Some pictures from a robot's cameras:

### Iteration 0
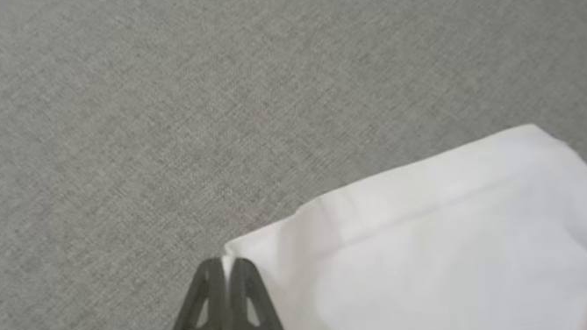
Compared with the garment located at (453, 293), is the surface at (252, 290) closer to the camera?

yes

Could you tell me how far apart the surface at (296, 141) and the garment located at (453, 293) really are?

6.7 cm

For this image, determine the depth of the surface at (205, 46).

16.3 cm


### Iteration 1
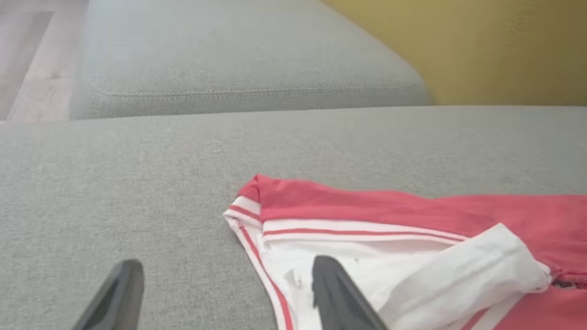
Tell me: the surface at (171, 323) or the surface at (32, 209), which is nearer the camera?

the surface at (171, 323)

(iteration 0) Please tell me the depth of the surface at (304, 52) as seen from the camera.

16.8 cm

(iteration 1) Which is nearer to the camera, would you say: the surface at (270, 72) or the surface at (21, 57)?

the surface at (270, 72)

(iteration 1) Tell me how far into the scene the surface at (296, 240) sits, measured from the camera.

26.3 cm

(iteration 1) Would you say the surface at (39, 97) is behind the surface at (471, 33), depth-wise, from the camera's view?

yes

